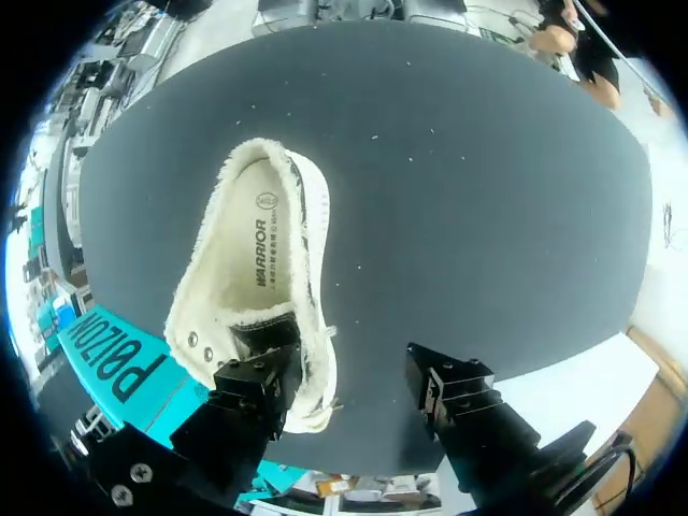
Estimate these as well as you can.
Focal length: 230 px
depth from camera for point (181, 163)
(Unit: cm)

Approximately 15.9 cm.

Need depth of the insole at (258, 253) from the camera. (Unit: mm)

That's 155 mm.

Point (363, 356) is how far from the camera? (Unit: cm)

20.5 cm, roughly.

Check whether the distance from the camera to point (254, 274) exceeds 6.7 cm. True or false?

True

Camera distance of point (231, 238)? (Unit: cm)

Its depth is about 14.0 cm.

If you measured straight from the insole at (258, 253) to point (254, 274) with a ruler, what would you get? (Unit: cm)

About 1.7 cm, straight-line.

